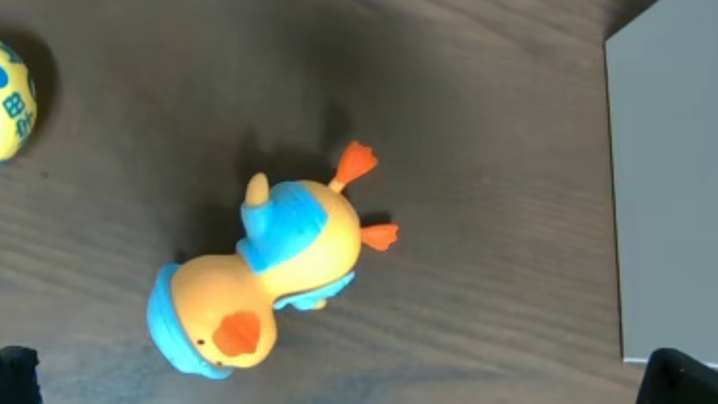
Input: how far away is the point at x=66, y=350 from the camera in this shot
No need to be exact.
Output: roughly 28 cm
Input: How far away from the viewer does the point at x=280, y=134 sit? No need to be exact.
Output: roughly 33 cm
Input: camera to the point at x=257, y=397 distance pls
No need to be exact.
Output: roughly 30 cm
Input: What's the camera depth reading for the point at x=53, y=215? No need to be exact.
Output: roughly 29 cm
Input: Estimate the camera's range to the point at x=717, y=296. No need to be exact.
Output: roughly 28 cm
